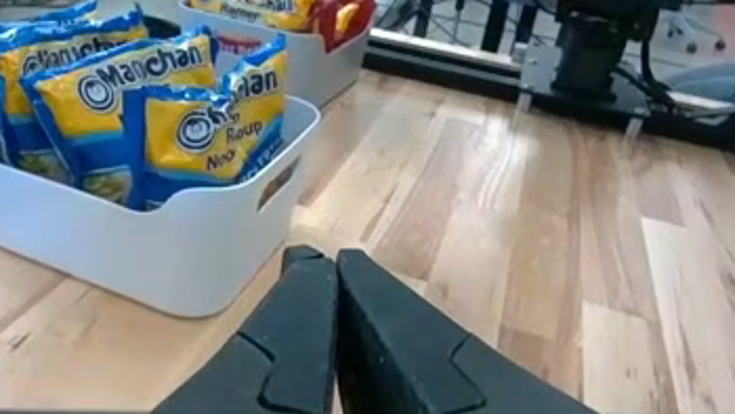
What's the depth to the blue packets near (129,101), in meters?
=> 0.298 meters
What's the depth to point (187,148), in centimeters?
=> 31.5 centimeters
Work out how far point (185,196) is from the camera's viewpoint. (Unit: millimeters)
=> 303 millimeters
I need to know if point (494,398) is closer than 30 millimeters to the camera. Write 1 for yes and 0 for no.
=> 0
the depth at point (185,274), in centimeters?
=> 32.9 centimeters
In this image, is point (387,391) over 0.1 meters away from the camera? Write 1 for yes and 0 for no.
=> 0
